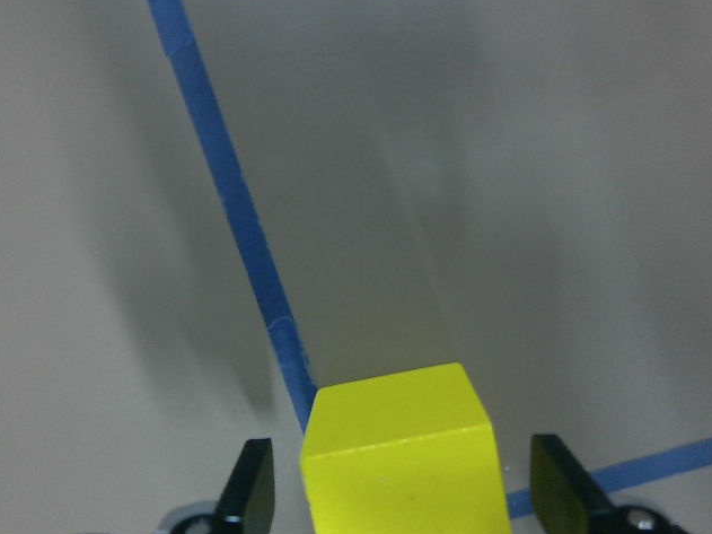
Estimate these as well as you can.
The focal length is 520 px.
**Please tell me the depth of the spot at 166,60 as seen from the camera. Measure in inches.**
6.6 inches

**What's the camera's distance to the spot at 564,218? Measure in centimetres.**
17.0 centimetres

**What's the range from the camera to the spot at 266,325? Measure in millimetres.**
179 millimetres

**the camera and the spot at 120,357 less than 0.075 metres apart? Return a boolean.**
false

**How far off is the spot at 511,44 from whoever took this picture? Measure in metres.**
0.163 metres

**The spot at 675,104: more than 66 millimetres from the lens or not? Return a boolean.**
true

